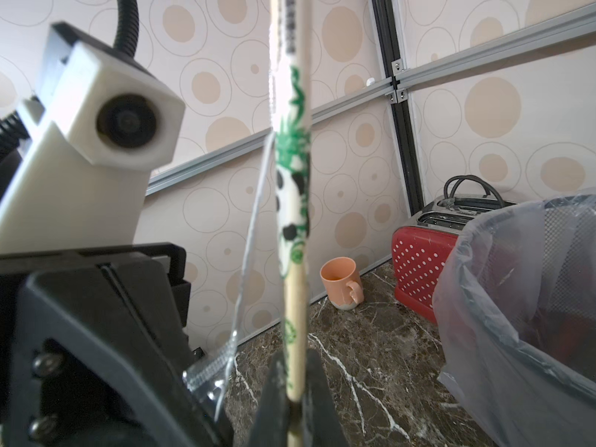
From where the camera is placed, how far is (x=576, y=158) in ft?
1.287

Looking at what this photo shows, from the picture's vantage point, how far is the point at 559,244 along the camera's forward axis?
28.0 cm

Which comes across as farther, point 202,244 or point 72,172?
point 202,244

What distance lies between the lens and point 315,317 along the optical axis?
632mm

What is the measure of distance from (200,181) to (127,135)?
0.512 metres

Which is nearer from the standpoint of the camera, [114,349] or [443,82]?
[114,349]

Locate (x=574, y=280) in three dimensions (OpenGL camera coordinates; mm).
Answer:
(318, -61, -290)

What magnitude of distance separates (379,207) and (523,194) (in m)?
0.325

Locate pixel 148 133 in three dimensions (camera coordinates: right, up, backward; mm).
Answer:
(-57, 32, -95)

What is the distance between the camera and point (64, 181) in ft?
0.300

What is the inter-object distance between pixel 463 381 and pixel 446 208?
0.304 metres

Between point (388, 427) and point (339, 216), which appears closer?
point (388, 427)

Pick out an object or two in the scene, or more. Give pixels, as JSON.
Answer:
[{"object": "disposable chopsticks", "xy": [296, 301]}]

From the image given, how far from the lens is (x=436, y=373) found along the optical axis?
1.402ft

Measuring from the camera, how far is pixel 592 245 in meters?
0.267

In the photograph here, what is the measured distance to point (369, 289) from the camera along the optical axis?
2.120 feet

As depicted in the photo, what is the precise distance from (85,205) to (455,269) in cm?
27.2

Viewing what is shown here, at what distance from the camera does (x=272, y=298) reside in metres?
0.715
